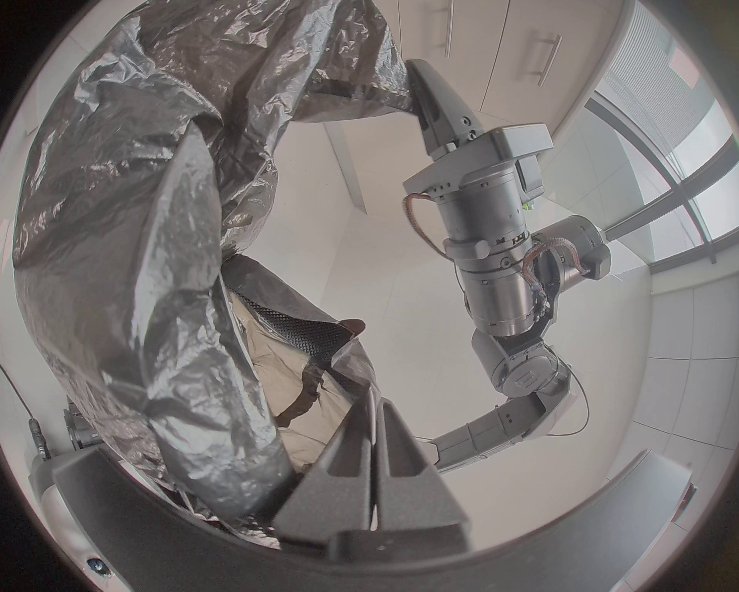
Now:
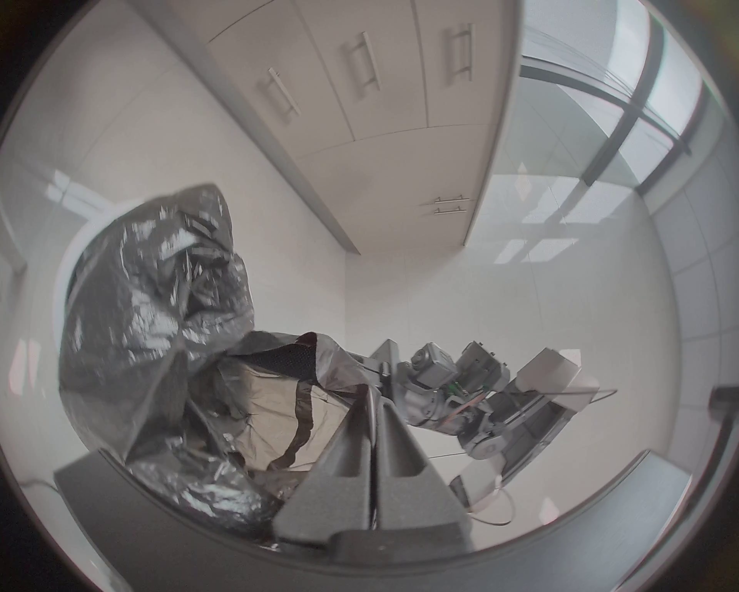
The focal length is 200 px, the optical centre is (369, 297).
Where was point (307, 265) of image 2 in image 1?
[310, 205]
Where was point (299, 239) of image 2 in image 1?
[311, 176]
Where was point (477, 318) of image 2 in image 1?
[456, 315]
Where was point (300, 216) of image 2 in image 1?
[319, 154]
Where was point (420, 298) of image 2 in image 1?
[409, 277]
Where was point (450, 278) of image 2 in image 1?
[444, 268]
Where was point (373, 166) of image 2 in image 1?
[411, 129]
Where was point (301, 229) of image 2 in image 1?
[317, 168]
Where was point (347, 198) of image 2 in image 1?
[373, 152]
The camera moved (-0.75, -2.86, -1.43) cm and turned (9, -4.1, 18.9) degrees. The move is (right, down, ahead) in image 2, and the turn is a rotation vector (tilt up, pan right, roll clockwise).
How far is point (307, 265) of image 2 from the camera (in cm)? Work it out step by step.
In image 1: (310, 205)
Lens distortion: small
With the camera's turn undone = (310, 205) rotated by (-9, 4.1, -18.9) degrees = (308, 261)
Shift in y = 261 − 265 = -4 px, too small to triangulate
Estimated depth ≈ 86.8 cm
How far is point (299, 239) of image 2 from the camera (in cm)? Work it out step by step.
In image 1: (311, 176)
Lens distortion: too large to triangulate
Estimated depth ≈ 81.1 cm
